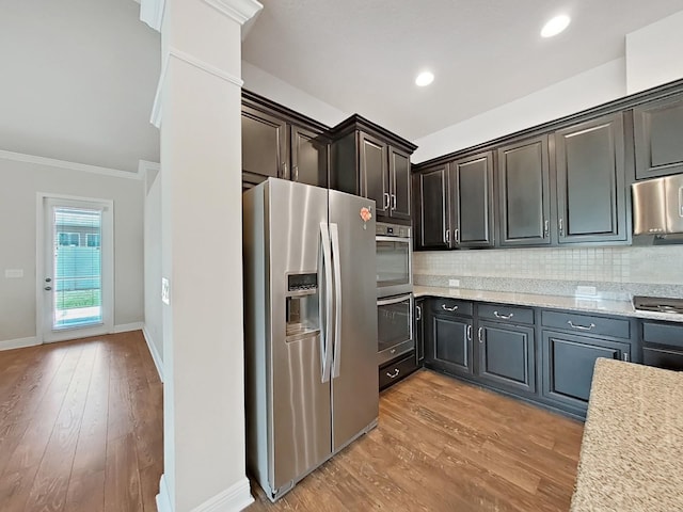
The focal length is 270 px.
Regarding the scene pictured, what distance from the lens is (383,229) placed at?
2.58 meters

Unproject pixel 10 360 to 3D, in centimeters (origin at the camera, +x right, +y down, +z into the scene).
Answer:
(-438, 137, 357)

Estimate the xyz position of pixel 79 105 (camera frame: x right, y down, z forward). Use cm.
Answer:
(-283, -163, 292)

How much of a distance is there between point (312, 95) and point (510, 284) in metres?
2.97

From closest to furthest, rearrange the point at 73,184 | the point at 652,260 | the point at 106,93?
1. the point at 652,260
2. the point at 106,93
3. the point at 73,184

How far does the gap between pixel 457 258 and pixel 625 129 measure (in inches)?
73.5

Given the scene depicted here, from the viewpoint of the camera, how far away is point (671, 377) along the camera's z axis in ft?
2.92

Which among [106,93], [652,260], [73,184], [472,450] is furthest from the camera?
[73,184]

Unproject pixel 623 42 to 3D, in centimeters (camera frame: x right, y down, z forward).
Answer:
(228, -173, 218)

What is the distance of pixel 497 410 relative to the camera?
2320 mm

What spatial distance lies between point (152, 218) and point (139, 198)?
189cm

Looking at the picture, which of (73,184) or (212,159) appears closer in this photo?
(212,159)

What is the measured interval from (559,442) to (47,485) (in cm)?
332

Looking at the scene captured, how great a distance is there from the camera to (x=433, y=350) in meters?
3.04

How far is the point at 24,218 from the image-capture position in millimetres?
4137

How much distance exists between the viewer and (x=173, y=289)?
129cm

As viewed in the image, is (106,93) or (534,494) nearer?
(534,494)

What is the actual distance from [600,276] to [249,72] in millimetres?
3694

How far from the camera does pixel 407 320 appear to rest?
2812 millimetres

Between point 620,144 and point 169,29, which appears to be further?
point 620,144

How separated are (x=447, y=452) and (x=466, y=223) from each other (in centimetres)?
221

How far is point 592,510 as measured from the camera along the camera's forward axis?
43 centimetres

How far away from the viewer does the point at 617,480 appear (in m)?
0.49
